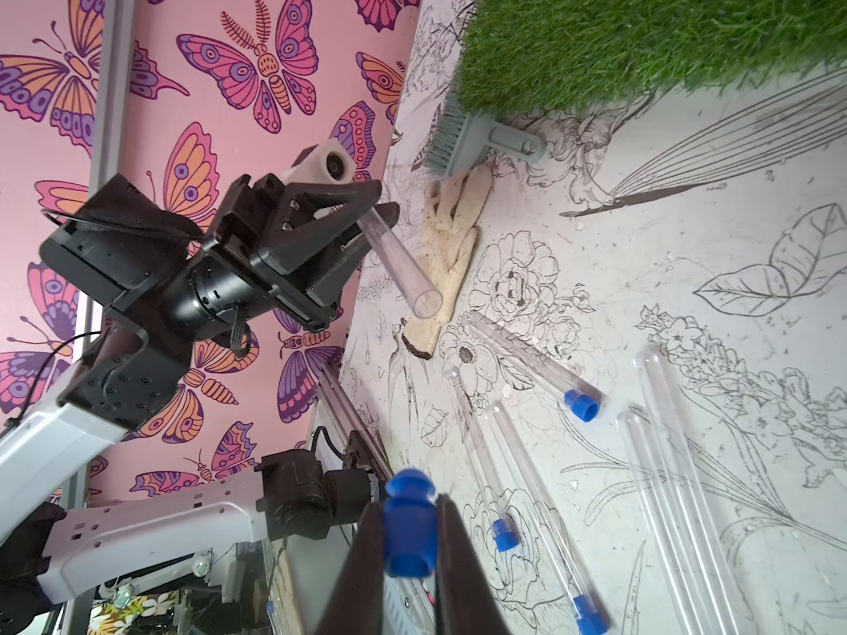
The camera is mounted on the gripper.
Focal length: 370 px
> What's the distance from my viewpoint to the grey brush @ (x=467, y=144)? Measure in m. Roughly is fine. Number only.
0.42
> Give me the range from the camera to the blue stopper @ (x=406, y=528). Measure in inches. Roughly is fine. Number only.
3
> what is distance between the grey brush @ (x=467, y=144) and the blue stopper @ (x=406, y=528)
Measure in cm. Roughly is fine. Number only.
40
